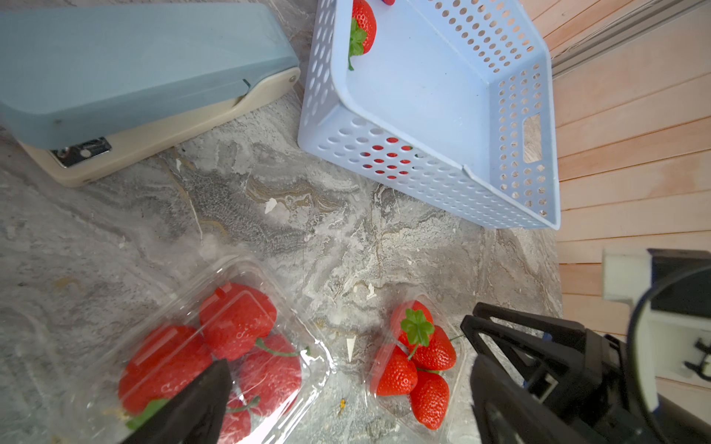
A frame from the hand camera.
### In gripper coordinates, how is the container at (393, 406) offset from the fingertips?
Right by 42 mm, down by 159 mm and forward by 76 mm.

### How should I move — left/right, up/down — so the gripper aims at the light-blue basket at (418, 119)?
Right by 83 mm and up by 61 mm.

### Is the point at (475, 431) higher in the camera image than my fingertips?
No.

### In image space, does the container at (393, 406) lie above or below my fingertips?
Below.

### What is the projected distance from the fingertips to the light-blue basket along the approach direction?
Around 257 mm.

